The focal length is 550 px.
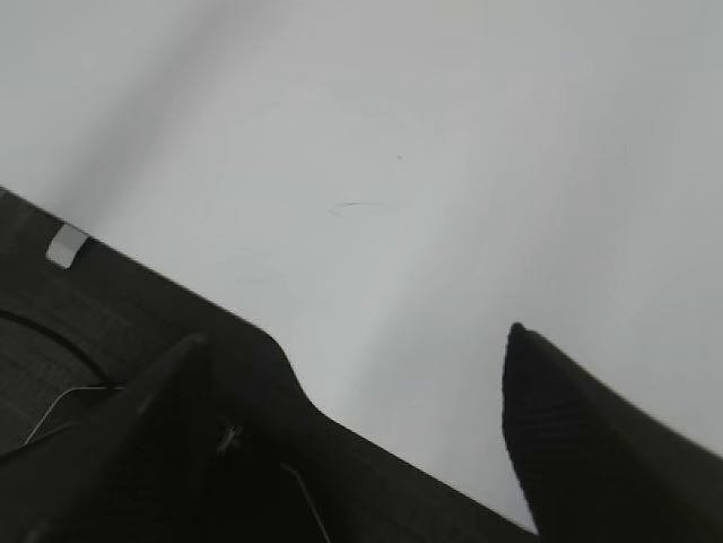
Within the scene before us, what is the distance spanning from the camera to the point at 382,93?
38.6cm

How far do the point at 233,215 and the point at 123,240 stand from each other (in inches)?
2.82

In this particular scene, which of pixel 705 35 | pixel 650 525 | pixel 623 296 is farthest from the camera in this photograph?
pixel 705 35

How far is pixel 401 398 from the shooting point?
31.8 cm

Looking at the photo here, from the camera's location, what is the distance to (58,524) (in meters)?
0.063

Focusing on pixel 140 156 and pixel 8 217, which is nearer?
pixel 140 156

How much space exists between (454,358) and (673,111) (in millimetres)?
222

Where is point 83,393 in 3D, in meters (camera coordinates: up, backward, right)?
(-0.258, -1.016, -0.511)

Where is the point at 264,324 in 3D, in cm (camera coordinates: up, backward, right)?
(-4.4, -33.6, -6.0)

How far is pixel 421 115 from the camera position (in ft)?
1.243

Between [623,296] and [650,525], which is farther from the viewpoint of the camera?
[623,296]

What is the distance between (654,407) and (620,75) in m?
0.219

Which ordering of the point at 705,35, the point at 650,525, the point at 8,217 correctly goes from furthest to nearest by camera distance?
1. the point at 8,217
2. the point at 705,35
3. the point at 650,525

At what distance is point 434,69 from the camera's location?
391 mm

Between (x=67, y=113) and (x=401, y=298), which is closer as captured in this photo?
(x=401, y=298)

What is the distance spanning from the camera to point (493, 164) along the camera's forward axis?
1.196ft

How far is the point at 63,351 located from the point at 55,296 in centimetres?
10.7

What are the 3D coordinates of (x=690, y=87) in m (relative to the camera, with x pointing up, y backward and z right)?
(0.110, -0.376, 0.219)

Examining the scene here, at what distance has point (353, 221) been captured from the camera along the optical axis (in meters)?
0.356

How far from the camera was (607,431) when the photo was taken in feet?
0.271

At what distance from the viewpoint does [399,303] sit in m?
0.337

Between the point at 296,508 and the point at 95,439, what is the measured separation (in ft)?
3.025

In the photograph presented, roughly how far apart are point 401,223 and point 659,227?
0.519 ft
